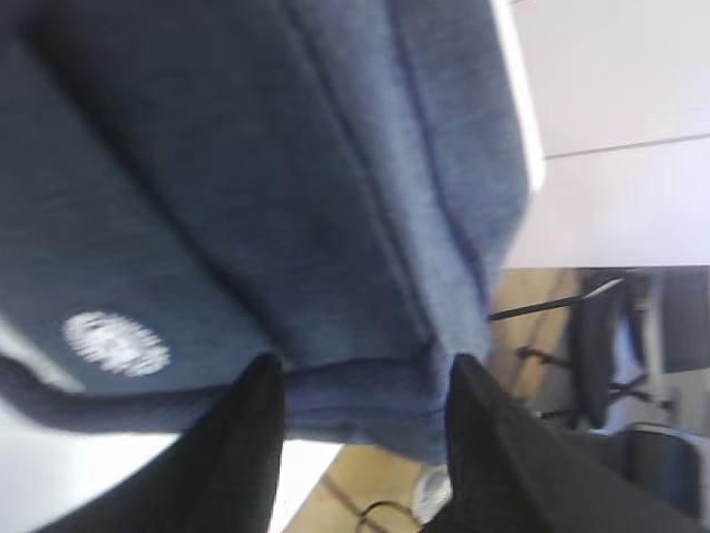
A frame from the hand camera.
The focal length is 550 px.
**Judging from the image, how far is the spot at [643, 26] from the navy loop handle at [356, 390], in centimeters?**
About 65.9 centimeters.

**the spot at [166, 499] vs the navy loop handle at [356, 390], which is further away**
The navy loop handle at [356, 390].

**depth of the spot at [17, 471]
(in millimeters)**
About 232 millimeters.

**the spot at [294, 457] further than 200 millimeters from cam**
Yes.

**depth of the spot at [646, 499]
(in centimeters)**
About 7.0 centimeters.

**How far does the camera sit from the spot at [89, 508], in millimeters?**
About 67 millimeters.

